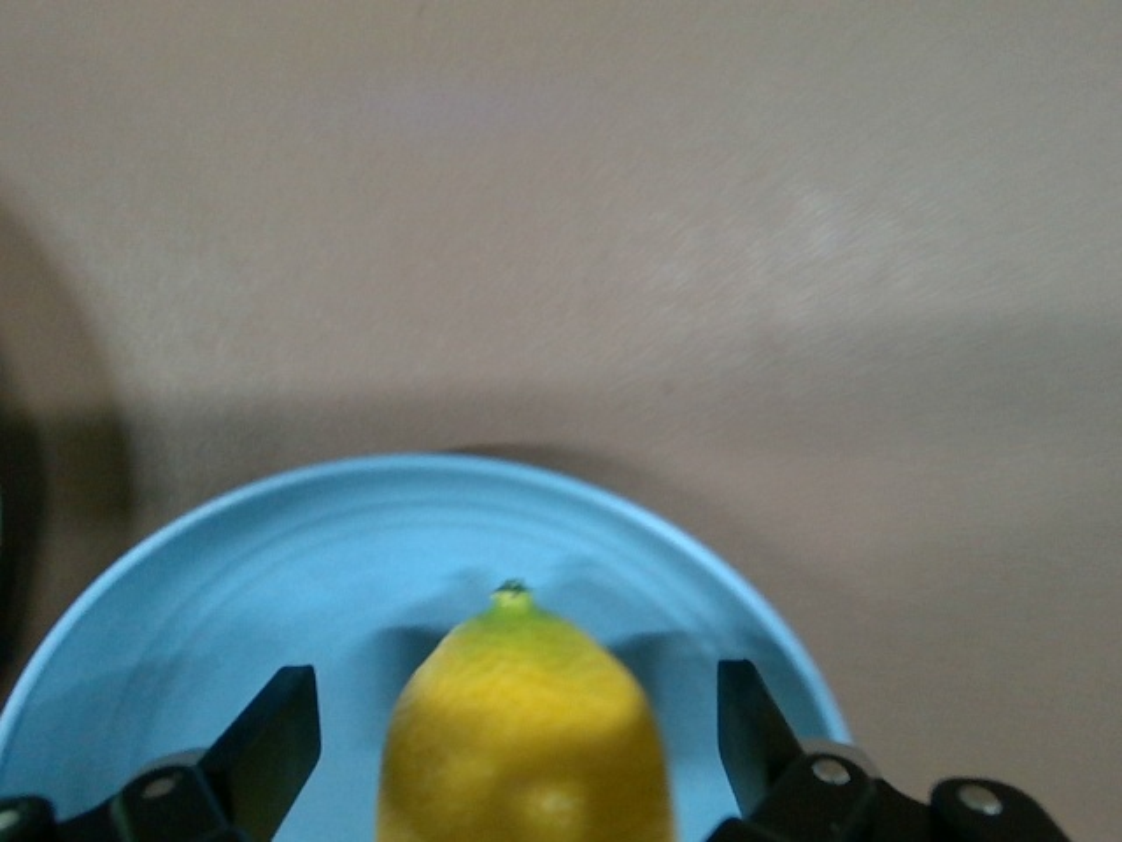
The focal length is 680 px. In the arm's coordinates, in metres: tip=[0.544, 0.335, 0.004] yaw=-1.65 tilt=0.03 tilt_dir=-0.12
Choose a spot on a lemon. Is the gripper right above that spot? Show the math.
Lemon: at (523, 735)
Spot straight below the gripper: (520, 670)
Offset right in the image: about 0.003 m
Offset up in the image: about 0.009 m, after correcting for the viewing angle (in raw pixels, the point is below the landing spot)
Image right, in the arm's axes = (cos(yaw), sin(yaw)) = (cos(-1.65), sin(-1.65)) = (-0.079, -0.997)
Image up, in the arm's axes = (-sin(yaw), cos(yaw)) = (0.997, -0.079)
Move = offset right * image right + offset up * image up = 0.003 * (-0.079, -0.997) + 0.009 * (0.997, -0.079) = (0.009, -0.004) m
New position = tip + move = (0.544, 0.335) + (0.009, -0.004) = (0.553, 0.331) m
Distance to move = sqrt(0.009^2 + (-0.004)^2) = 0.010 m
Lined up (within 0.02 m)? 0.010 < 0.02, so yes
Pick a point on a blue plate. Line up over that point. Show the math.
Blue plate: at (337, 569)
Spot straight below the gripper: (520, 670)
Offset right in the image: about -0.043 m
Offset up in the image: about 0.026 m
Image right, in the arm's axes = (cos(yaw), sin(yaw)) = (cos(-1.65), sin(-1.65)) = (-0.079, -0.997)
Image up, in the arm's axes = (-sin(yaw), cos(yaw)) = (0.997, -0.079)
Move = offset right * image right + offset up * image up = -0.043 * (-0.079, -0.997) + 0.026 * (0.997, -0.079) = (0.029, 0.041) m
New position = tip + move = (0.544, 0.335) + (0.029, 0.041) = (0.573, 0.376) m
Distance to move = sqrt(0.029^2 + 0.041^2) = 0.050 m
Lined up before the move (within 0.02 m)? 0.050 >= 0.02, so no
